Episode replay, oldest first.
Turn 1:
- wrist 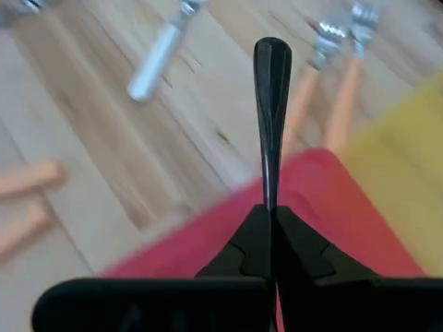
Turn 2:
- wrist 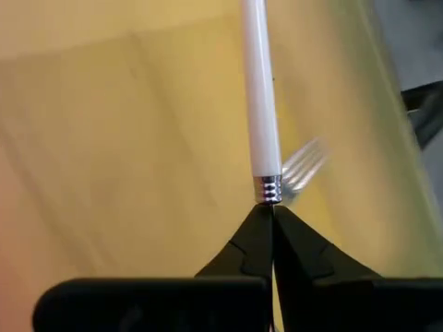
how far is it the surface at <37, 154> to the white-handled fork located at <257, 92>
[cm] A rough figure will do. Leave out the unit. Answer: 9
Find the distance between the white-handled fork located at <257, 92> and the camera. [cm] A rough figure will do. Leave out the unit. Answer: 10
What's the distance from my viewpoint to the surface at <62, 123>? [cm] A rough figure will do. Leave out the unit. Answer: 13
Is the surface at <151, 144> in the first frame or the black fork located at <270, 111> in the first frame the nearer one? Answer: black fork located at <270, 111> in the first frame
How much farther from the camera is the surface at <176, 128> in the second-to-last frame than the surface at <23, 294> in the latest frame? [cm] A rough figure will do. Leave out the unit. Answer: 16
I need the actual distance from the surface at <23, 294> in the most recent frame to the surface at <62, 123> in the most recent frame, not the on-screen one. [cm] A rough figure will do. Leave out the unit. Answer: 7
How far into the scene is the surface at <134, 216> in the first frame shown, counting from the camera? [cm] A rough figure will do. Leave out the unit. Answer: 24
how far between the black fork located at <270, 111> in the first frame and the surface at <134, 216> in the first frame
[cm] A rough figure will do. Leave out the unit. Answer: 17
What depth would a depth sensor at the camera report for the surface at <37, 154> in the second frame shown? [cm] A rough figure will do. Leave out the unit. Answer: 12
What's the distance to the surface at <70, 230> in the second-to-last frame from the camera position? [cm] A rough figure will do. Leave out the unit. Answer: 24
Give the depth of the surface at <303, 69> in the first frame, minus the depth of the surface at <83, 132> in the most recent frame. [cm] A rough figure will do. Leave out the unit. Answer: 16
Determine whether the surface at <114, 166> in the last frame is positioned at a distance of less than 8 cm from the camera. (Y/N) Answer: N.
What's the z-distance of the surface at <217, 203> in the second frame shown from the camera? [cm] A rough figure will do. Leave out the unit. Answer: 16
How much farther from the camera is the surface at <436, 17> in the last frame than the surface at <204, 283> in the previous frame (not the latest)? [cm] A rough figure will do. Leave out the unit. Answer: 205
